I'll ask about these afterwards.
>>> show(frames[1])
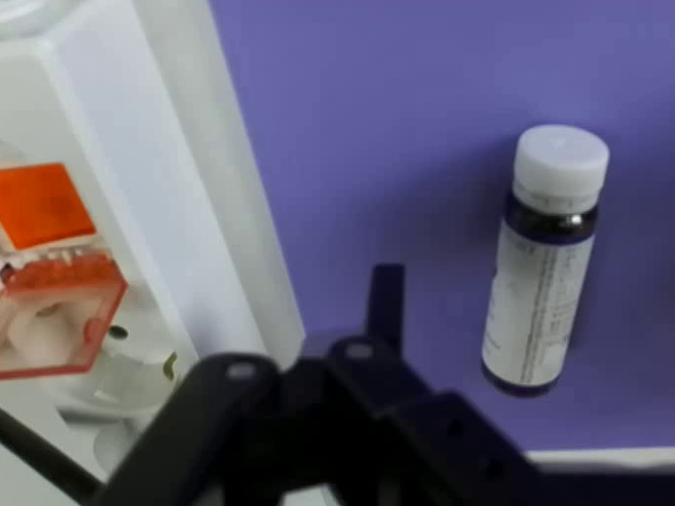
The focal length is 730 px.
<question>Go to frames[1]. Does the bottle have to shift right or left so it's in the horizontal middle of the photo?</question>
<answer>left</answer>
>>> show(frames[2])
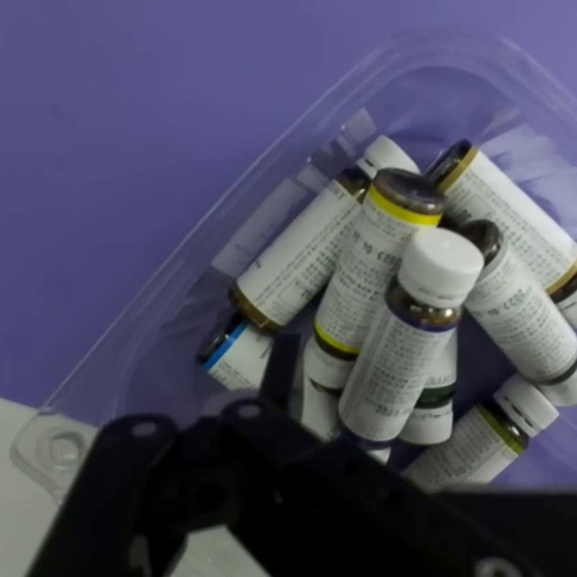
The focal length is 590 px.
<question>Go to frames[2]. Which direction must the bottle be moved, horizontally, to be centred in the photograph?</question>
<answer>left</answer>
